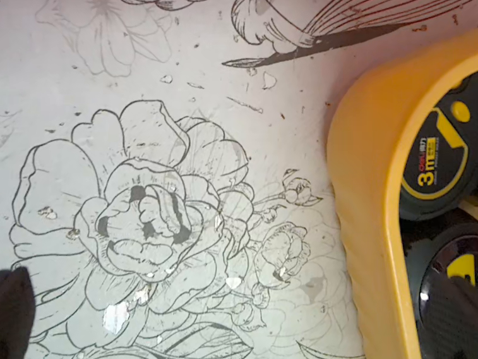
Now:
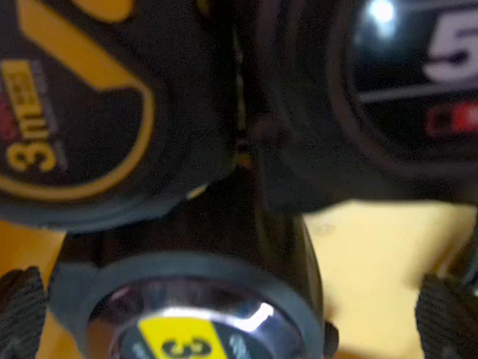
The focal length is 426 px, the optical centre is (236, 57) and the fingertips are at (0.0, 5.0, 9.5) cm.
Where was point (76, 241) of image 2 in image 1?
[417, 228]
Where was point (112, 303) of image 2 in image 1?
[439, 255]
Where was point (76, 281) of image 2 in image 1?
[424, 246]
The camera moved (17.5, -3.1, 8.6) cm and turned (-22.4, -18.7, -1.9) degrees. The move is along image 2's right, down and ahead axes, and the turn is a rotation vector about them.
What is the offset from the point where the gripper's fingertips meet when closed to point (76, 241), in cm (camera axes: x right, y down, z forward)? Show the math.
In image 1: (417, 228)
Lens distortion: small
With the camera's turn undone = (417, 228) rotated by (22.4, 18.7, 1.9) degrees = (585, 77)
Parallax in x = 585 - 76 = 509 px
Pixels from centre = 585 - 236 = 349 px
Depth = (focal length * move right - pixels from centre * move ahead) / parallax = (426 * 17.5 - 349 * 8.6) / 509 = (7455 - 3001.4) / 509 = 4453.6 / 509 = 8.7 cm
Right of the camera ~ -3.3 cm
Down from the camera ~ 3.5 cm
From the fingertips = (right, down, depth) - fingertips = (-3.3, 3.5, 8.7) - (0.0, 5.0, 9.5) = (-3.3, -1.5, -0.8) cm
If I closed now, would that point be between the fingertips? maybe
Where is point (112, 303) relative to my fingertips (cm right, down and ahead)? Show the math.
In image 1: (439, 255)
Lens distortion: small
With the camera's turn undone = (439, 255) rotated by (22.4, 18.7, 1.9) degrees = (606, 107)
Parallax in x = 606 - 112 = 494 px
Pixels from centre = 606 - 236 = 370 px
Depth = (focal length * move right - pixels from centre * move ahead) / parallax = (426 * 17.5 - 370 * 8.6) / 494 = (7455 - 3182) / 494 = 4273 / 494 = 8.6 cm
Right of the camera ~ -2.5 cm
Down from the camera ~ 4.7 cm
From the fingertips = (right, down, depth) - fingertips = (-2.5, 4.7, 8.6) - (0.0, 5.0, 9.5) = (-2.5, -0.3, -0.9) cm
If I closed now, would that point be between the fingertips? maybe
